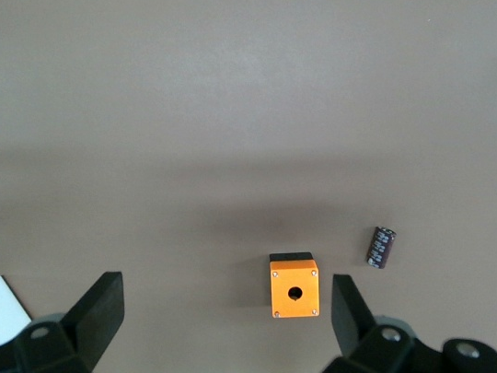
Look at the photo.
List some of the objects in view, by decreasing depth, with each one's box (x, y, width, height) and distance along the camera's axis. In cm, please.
- black cylindrical capacitor: [366, 227, 31, 42], 57.1 cm
- orange box: [270, 252, 49, 66], 54.4 cm

